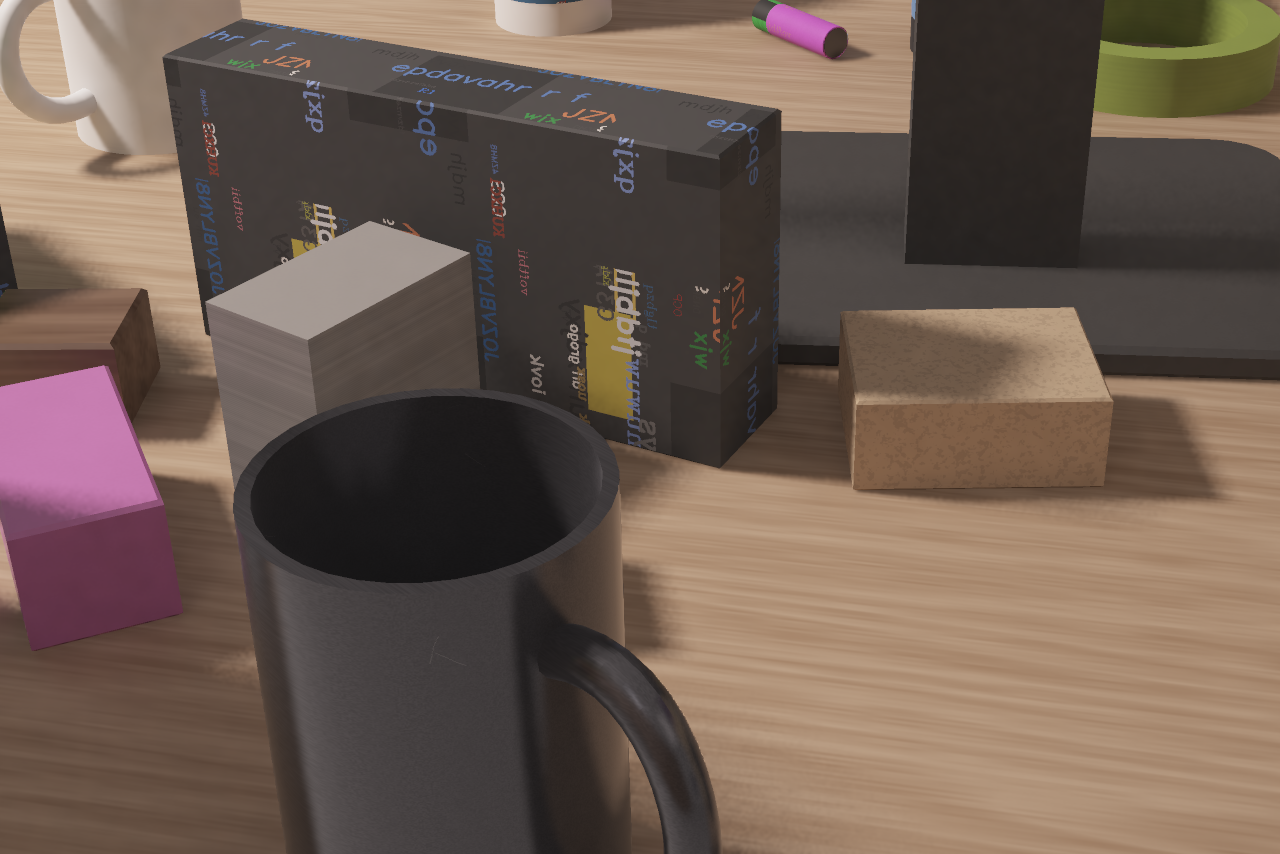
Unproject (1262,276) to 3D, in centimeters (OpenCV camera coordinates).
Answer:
(19.7, -4.8, 60.4)

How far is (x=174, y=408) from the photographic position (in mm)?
568

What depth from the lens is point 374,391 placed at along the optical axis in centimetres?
50.1

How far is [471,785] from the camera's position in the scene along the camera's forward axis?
1.087 feet

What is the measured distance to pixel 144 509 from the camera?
458 mm

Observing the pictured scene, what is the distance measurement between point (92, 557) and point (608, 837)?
0.17 metres

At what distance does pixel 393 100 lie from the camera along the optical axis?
1.725ft

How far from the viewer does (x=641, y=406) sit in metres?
0.53

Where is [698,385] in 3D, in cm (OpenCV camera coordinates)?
(1.6, -1.1, 52.0)

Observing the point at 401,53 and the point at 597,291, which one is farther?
the point at 401,53

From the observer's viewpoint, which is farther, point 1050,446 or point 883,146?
point 883,146

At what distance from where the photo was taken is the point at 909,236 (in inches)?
24.15

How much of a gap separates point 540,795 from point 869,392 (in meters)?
0.20

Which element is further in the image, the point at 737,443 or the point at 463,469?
the point at 737,443

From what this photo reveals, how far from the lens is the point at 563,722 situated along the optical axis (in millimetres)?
335

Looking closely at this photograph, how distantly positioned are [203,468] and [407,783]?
0.751 ft

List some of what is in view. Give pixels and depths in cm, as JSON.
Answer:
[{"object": "box", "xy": [972, 399], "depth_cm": 50.5}]

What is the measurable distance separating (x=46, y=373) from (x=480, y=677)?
27.3cm
